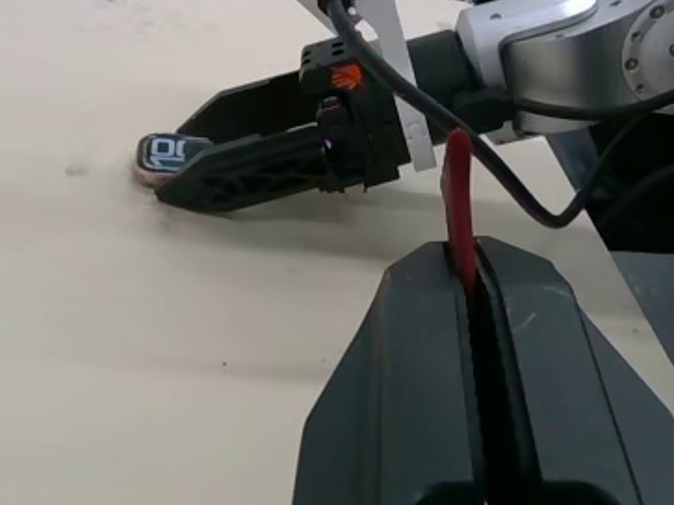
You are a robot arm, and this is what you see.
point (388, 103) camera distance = 28.9 cm.
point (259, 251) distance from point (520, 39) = 13.8 cm.
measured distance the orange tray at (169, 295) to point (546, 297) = Not in the image.
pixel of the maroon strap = (457, 201)
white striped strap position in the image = White striped strap not found.
